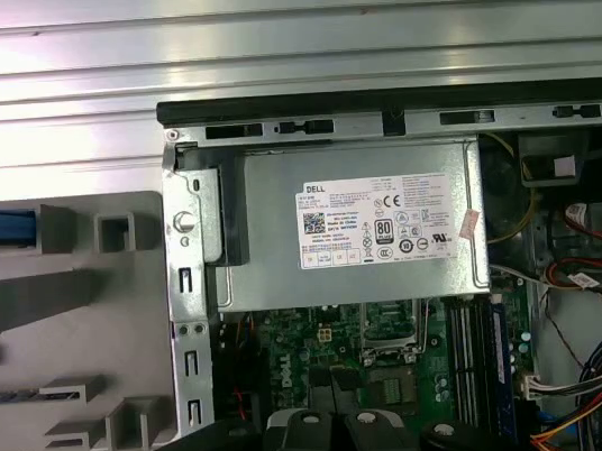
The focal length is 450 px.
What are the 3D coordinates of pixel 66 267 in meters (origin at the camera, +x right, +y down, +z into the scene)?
(-0.192, 0.035, 0.365)

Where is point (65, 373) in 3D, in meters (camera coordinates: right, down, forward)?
(-0.192, 0.120, 0.363)

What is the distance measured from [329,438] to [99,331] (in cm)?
31.6

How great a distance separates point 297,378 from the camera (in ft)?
1.172

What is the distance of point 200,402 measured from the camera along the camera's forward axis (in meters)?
0.202

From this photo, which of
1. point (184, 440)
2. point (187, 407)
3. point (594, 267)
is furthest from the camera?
point (594, 267)

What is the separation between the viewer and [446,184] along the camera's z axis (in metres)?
0.221

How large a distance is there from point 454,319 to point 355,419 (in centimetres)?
27.1

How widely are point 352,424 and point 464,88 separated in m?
0.165

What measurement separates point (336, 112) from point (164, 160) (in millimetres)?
84

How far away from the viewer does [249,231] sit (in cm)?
21.9

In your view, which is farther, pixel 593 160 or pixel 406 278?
pixel 593 160

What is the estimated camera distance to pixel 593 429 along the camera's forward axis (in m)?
0.312

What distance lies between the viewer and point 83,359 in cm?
36.3

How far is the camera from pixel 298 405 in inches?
13.98

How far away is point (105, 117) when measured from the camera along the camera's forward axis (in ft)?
1.233

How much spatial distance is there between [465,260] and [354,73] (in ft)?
0.722

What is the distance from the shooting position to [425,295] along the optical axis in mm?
220

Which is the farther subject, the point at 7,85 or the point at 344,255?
the point at 7,85

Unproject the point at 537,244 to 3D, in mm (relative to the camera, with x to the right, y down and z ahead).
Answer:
(197, 15, 367)

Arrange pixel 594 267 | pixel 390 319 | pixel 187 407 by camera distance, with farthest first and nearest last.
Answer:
1. pixel 390 319
2. pixel 594 267
3. pixel 187 407

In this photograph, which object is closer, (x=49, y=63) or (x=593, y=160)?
(x=593, y=160)

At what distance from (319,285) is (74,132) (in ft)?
0.907
